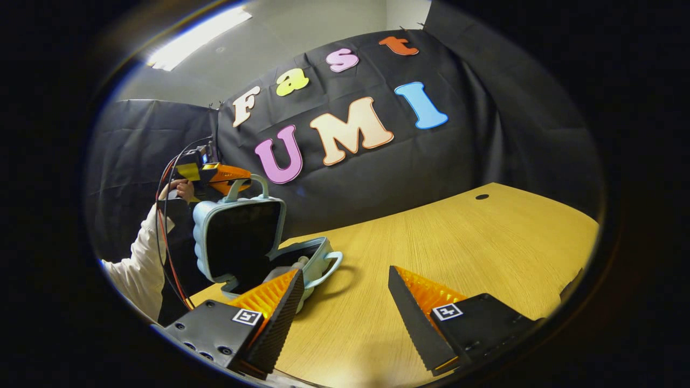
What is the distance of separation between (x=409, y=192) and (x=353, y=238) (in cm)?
35.2

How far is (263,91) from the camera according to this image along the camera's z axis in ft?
3.124

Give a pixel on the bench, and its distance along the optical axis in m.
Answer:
[431, 242], 0.379 m

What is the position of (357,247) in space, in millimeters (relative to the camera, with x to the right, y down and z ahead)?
(35, 175, 526)

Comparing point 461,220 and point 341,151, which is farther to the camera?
point 341,151

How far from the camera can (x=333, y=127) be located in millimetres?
824

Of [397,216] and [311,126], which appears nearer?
[397,216]

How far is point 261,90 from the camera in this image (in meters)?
0.957

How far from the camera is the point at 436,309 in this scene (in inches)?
2.52

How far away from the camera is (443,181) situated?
0.698 m

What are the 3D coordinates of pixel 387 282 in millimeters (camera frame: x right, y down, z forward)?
(78, 181, 287)

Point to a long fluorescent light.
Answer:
(194, 37)

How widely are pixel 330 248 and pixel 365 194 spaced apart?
0.412 m

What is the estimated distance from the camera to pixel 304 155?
88.7cm

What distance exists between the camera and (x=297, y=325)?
22.6 cm

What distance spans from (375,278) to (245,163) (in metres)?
1.110

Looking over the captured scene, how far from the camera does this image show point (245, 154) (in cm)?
100.4

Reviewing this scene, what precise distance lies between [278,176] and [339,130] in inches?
17.99

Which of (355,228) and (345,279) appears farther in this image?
(355,228)

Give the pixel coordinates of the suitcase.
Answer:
(237, 242)

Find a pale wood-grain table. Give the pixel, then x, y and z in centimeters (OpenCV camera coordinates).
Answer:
(458, 242), at (25.4, 11.3, 32.0)
